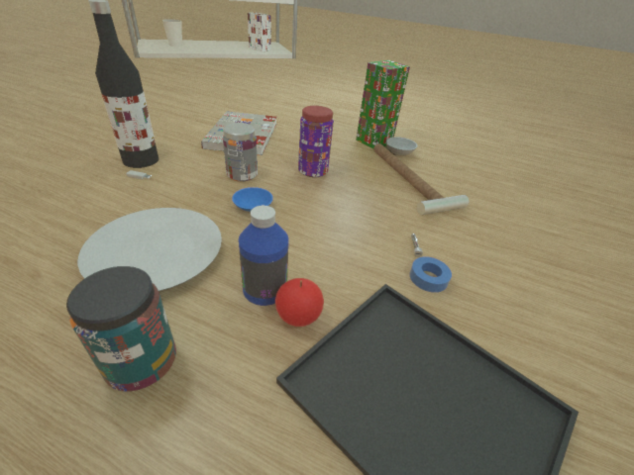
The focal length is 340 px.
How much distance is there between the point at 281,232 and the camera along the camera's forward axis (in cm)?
43.8

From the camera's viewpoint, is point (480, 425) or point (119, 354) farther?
point (480, 425)

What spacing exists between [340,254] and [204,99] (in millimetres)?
849

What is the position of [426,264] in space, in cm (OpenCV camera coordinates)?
(17.7, 4.4, 55.1)

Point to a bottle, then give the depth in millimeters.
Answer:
[263, 256], 422 millimeters

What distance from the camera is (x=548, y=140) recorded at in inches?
42.74

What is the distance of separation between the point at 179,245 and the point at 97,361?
0.811 ft

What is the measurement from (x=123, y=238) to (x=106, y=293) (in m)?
0.27

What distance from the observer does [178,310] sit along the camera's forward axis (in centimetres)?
46.2

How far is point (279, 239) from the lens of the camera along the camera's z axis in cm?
43.0

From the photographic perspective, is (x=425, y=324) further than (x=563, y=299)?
No

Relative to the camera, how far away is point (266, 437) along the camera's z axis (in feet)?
1.14

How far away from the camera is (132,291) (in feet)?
1.07

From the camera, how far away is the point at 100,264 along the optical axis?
1.646 feet

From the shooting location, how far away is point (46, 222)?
0.58 metres

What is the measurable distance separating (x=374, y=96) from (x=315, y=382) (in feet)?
2.34

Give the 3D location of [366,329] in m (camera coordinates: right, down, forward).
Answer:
(0.066, 0.123, 0.458)

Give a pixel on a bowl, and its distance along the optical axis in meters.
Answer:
(252, 198), 0.683 meters

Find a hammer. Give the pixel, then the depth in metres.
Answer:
[422,186], 0.741 metres

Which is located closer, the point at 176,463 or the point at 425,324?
the point at 176,463

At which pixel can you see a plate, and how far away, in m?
(154, 244), 0.554 m
